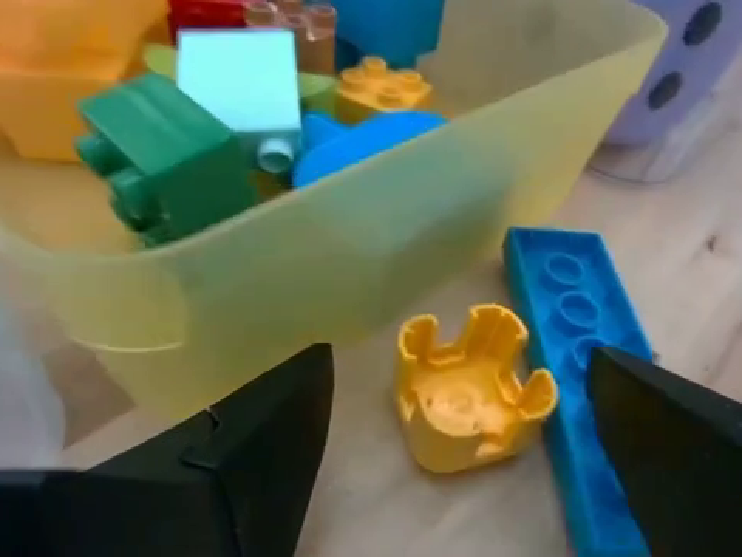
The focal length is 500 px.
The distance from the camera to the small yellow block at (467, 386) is 126 millimeters.
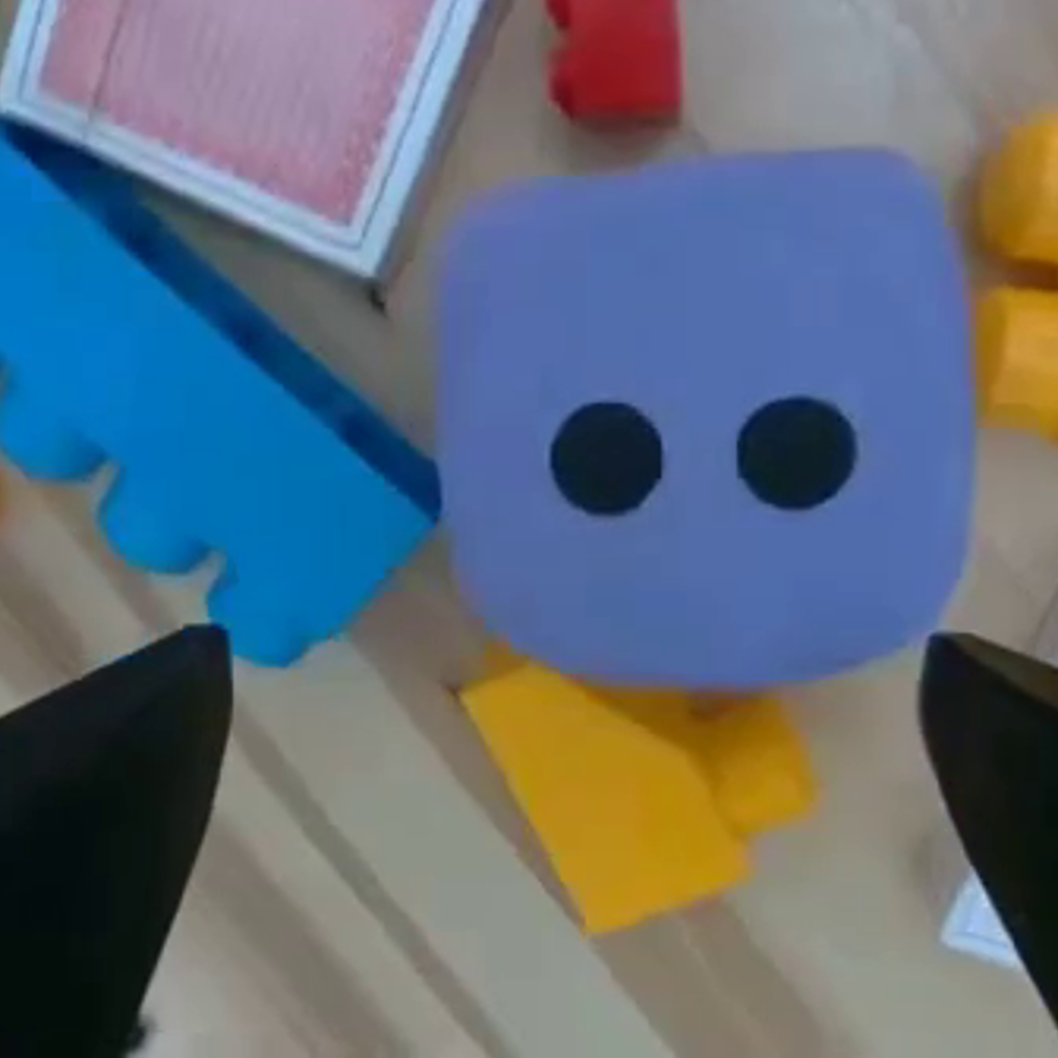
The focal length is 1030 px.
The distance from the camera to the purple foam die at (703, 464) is 151 millimeters.
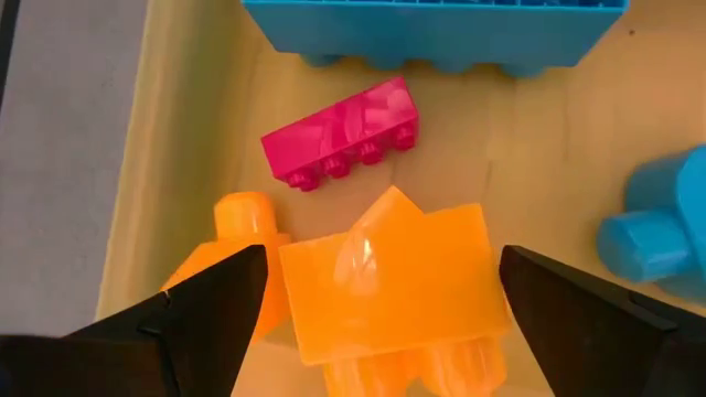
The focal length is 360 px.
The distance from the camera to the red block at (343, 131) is 143 millimeters.
